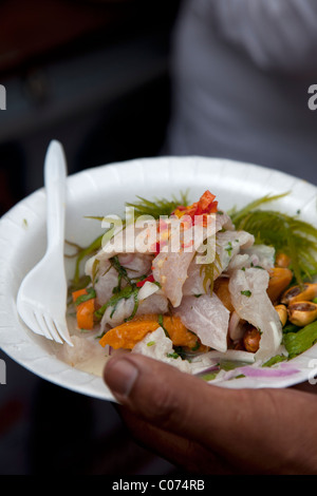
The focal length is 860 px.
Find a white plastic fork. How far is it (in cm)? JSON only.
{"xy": [51, 267], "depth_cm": 49.7}
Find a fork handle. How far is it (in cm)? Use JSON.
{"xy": [55, 193], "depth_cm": 53.9}
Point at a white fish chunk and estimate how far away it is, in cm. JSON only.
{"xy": [257, 308], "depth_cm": 47.5}
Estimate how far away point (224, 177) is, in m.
0.564
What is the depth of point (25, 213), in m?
0.531
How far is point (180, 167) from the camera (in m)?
0.571
